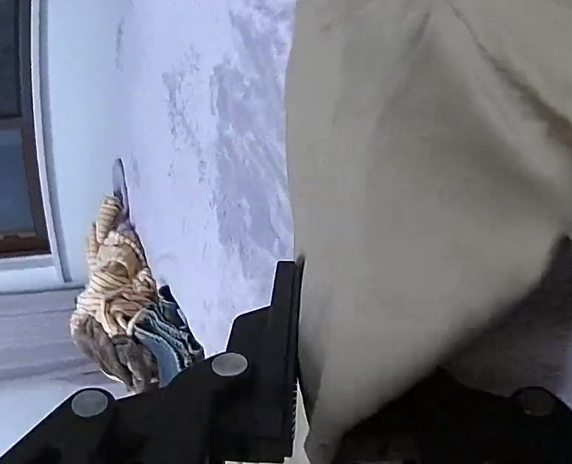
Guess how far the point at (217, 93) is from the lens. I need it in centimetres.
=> Roughly 32.6 centimetres.
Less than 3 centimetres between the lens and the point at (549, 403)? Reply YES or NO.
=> NO.
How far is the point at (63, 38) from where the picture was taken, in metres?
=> Roughly 1.503 metres.
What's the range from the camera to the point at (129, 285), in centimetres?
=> Roughly 108.1 centimetres.
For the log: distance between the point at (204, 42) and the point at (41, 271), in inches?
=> Roughly 81.2 inches.
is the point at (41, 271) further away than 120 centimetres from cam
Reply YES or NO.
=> YES.
